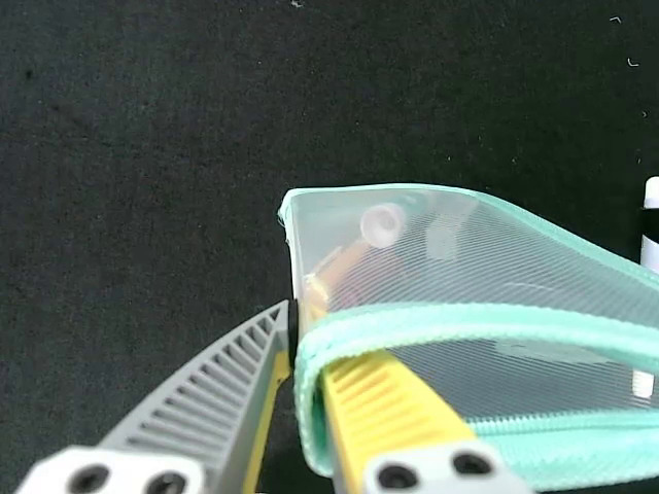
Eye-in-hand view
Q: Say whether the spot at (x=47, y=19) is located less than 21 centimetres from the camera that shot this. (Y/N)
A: N
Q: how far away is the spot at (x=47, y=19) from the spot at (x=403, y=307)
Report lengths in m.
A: 0.290 metres
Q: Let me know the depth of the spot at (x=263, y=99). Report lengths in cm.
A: 29.0 centimetres
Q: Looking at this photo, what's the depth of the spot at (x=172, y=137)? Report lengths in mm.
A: 285 millimetres
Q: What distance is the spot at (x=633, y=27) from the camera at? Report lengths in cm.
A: 31.2 centimetres
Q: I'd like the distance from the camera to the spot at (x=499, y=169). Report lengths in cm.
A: 30.3 centimetres
